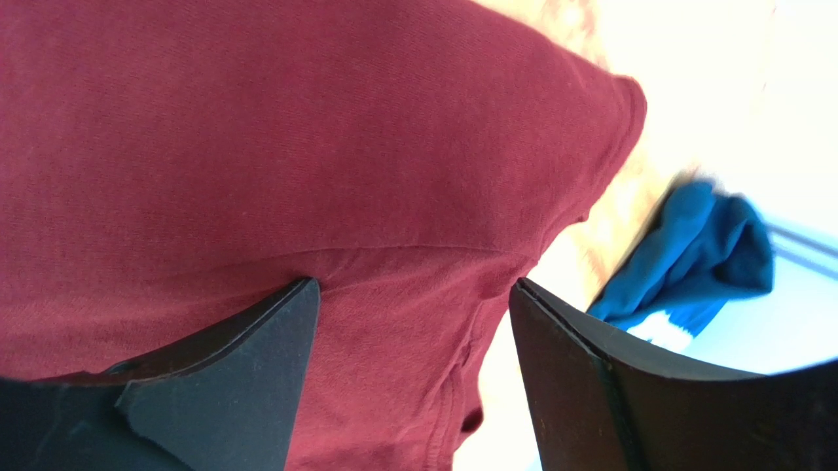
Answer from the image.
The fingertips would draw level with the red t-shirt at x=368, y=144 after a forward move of 0.03 m.
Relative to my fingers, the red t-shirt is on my left.
